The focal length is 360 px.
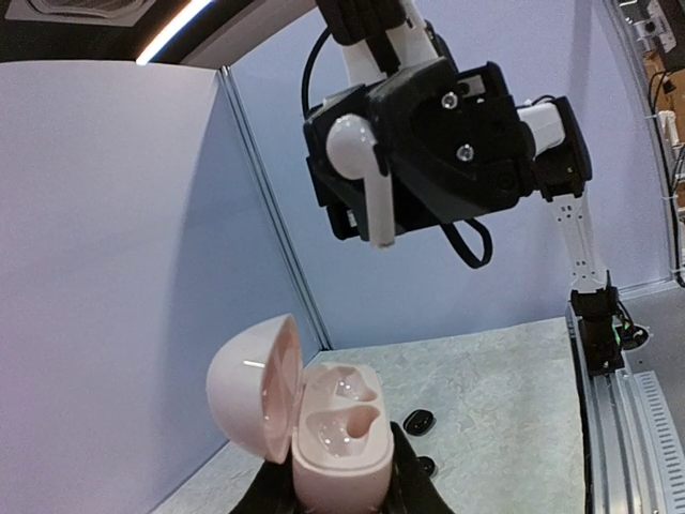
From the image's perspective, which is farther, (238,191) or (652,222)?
(238,191)

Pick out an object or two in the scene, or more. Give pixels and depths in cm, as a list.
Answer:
- white stemmed earbud [362,171]: 12.8 cm
- pale pink charging case [340,434]: 6.9 cm

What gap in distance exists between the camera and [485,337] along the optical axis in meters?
0.80

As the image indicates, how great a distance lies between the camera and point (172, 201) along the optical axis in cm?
79.2

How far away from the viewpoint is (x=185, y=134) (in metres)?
0.86

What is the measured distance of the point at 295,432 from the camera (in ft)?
0.23

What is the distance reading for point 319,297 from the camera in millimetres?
1116

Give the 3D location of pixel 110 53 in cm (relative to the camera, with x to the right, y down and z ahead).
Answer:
(-163.8, -142.2, 198.3)

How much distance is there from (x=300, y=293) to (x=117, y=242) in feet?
1.94

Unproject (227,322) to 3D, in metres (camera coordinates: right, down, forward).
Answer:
(-0.275, 0.174, 0.853)

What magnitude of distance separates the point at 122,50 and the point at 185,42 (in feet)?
1.65

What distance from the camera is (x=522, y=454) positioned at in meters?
0.42

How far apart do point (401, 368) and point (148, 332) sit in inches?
22.34

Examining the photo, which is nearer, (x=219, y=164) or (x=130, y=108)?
(x=130, y=108)

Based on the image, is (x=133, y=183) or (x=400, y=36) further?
(x=133, y=183)

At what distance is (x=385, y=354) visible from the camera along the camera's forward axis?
0.91 meters

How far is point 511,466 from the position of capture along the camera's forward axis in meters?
0.41

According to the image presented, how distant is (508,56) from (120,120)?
88.9cm
